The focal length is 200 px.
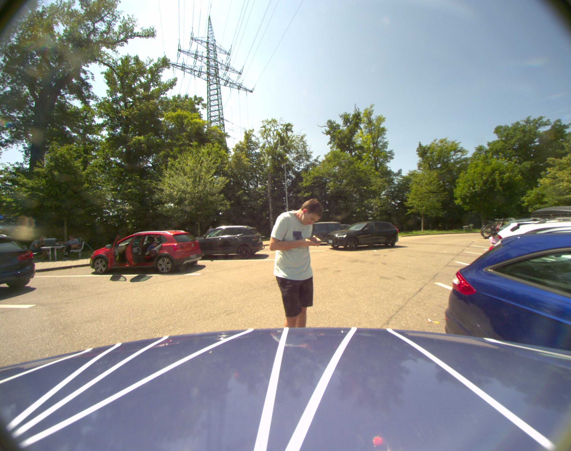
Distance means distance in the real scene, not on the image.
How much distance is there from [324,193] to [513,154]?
5108 cm

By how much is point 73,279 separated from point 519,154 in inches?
2926

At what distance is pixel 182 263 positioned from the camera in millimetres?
6990

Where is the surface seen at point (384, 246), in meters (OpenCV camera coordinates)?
(6.02, 1.13, 12.31)

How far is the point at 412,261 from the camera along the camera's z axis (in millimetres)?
8321

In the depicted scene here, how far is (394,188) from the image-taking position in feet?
120

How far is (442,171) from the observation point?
37.6 metres

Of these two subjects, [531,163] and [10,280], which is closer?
[10,280]

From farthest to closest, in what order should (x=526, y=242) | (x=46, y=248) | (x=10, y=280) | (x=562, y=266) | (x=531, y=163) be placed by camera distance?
(x=531, y=163)
(x=46, y=248)
(x=10, y=280)
(x=526, y=242)
(x=562, y=266)

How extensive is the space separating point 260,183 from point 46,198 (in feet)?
67.9

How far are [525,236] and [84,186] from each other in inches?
731

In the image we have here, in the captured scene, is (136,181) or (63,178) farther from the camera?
(136,181)

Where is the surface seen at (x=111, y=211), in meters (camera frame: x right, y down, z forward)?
(-17.20, -1.63, 19.70)

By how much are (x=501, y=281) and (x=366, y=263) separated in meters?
7.12

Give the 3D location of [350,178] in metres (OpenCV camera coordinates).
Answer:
(9.80, -7.61, 30.93)

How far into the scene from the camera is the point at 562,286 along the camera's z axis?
48.4 inches

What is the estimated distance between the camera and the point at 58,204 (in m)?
11.5

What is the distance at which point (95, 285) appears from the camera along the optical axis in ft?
20.6

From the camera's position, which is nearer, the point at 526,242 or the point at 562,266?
the point at 562,266

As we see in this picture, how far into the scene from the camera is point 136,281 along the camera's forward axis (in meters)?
6.49

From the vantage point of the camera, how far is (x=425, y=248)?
12093 millimetres

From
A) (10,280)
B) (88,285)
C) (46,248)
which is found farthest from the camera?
(46,248)

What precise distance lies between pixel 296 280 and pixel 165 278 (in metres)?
6.39
